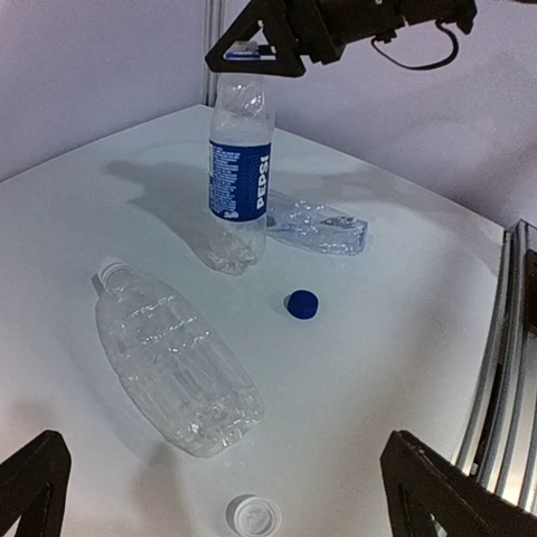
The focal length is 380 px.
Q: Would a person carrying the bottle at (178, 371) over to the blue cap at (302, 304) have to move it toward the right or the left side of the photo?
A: right
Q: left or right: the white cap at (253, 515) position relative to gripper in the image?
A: right
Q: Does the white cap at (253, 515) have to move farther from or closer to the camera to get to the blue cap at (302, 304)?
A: farther
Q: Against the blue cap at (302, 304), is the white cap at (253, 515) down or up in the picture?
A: down
